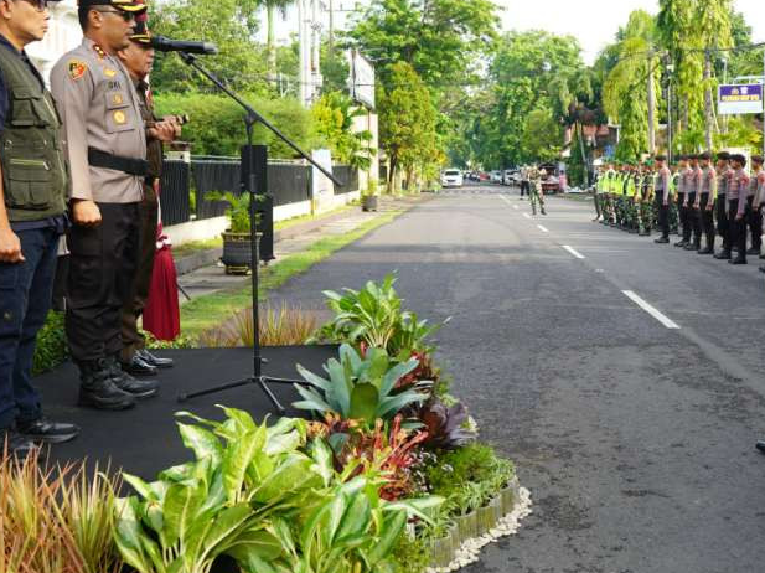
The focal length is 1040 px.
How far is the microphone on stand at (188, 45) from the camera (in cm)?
543.0
